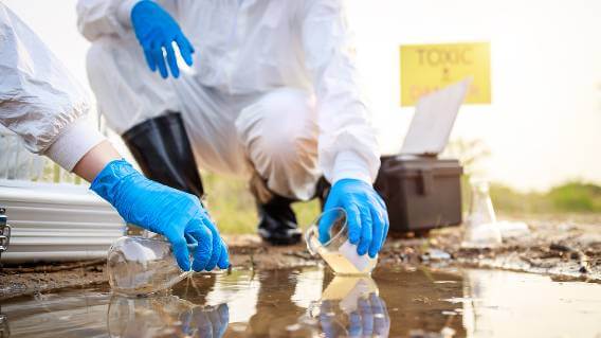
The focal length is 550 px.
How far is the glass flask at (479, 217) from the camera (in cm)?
241.0
